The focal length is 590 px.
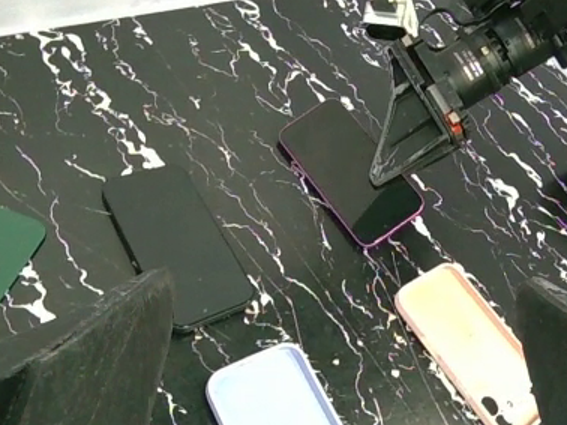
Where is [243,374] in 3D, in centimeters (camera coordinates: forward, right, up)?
(42.0, -2.7, -11.5)

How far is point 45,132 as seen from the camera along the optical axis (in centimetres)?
51.3

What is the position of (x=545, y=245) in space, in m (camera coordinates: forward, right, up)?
(0.569, 0.267, -0.034)

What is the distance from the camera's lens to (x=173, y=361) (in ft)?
1.39

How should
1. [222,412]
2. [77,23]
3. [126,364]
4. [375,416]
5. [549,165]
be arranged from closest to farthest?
[126,364]
[222,412]
[375,416]
[77,23]
[549,165]

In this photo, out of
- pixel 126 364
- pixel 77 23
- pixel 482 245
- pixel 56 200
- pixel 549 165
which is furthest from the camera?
pixel 549 165

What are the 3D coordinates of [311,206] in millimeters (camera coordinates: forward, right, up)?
(532, 26, 5)

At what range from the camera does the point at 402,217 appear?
1.758 ft

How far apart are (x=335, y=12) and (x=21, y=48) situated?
1.157 ft

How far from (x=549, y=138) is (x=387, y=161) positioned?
288mm

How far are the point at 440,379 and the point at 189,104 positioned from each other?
338 millimetres

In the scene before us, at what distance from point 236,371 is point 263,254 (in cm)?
10.6

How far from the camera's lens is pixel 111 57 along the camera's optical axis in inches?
22.98

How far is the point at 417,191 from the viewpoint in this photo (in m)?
0.57

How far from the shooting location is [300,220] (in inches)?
20.47

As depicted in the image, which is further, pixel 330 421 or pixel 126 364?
pixel 330 421

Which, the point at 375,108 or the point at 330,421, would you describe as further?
the point at 375,108

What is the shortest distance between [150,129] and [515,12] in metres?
0.33

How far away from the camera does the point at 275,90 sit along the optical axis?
0.61 meters

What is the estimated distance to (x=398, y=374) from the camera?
452 mm

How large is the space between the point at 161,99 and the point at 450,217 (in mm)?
299

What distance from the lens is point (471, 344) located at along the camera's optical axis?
0.48 m

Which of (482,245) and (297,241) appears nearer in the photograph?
(297,241)
